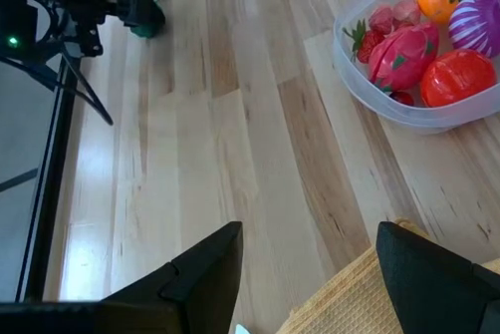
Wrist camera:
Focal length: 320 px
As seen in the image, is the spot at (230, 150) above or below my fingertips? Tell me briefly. In the image, the spot at (230, 150) is above the fingertips.
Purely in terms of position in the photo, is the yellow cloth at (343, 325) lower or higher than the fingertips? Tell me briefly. In the photo, the yellow cloth at (343, 325) appears lower than the fingertips.
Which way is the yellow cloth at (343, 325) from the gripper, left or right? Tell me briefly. Easy: right.
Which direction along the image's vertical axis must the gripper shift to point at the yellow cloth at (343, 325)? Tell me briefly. Camera frame says down.
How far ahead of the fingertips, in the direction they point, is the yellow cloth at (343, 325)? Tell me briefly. 72 millimeters.
